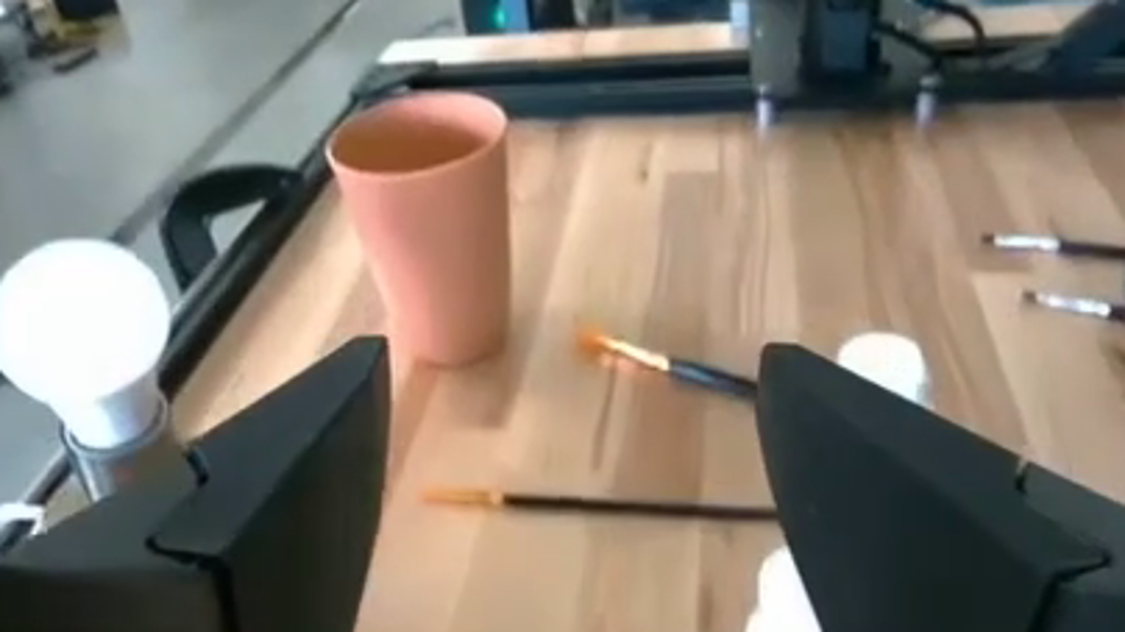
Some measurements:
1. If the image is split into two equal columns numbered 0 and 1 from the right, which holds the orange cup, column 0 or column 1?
column 1
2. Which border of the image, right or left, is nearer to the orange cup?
left
